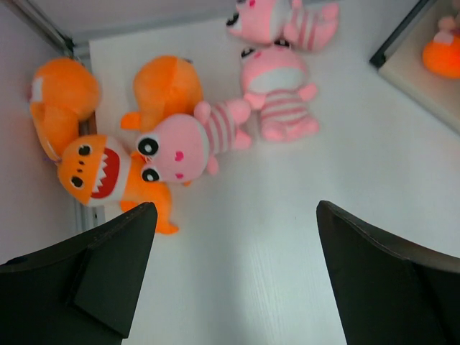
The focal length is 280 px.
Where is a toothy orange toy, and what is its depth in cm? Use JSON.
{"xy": [167, 85], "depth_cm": 45.9}
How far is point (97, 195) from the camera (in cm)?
45.8
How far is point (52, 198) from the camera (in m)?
0.49
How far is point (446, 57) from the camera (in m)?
0.47
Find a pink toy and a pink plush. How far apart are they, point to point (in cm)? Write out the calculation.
Pink toy: pixel (261, 21), depth ≈ 49.2 cm
Pink plush: pixel (277, 90), depth ≈ 48.3 cm
Difference across the image ≈ 12.7 cm
Depth difference = 49.2 − 48.3 = 0.9 cm
Straight-line distance = √(difference across the image² + depth difference²) = √(12.7² + 0.9²) = 12.7 cm
